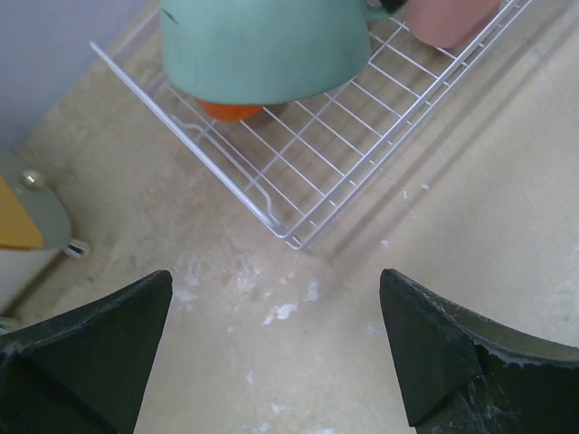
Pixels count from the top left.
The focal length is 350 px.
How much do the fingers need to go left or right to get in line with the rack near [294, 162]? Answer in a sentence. To line the gripper up with the rack near [294, 162], it needs to move 0.4 in right.
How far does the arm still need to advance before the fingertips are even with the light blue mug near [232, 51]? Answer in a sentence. The along-axis distance from the fingertips to the light blue mug near [232, 51] works out to 2.0 in.
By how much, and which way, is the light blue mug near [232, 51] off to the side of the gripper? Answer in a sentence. The lateral offset of the light blue mug near [232, 51] from the gripper fingertips is 0.6 in left.
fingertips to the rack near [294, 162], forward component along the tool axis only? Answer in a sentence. Counting only the direction the gripper points, the rack near [294, 162] is ahead of the jaw tips by 9.2 in.
